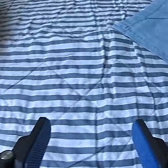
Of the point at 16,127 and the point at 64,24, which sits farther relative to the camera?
the point at 64,24

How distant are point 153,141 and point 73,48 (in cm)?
30.5

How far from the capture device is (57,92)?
12.04 inches

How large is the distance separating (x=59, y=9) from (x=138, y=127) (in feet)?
1.468

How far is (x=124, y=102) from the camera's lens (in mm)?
287

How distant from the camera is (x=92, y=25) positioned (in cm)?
41.4

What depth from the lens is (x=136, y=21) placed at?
1.355 ft

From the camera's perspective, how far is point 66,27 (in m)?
0.415

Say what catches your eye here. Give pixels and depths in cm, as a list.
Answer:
- bare striped cover (61, 66): 34.1 cm

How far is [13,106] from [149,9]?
43.1cm

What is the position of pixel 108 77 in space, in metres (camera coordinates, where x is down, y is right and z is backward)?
(-0.011, 0.045, -0.319)

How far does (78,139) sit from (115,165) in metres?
0.068

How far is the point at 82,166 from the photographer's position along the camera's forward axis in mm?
230

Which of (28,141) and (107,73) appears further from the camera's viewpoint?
(107,73)

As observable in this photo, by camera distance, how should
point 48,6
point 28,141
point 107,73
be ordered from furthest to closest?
point 48,6 > point 107,73 > point 28,141

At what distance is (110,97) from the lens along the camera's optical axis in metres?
0.293

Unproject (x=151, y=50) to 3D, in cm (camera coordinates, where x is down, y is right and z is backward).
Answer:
(-7.2, 14.8, -35.3)

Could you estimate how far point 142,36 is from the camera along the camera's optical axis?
37.9cm
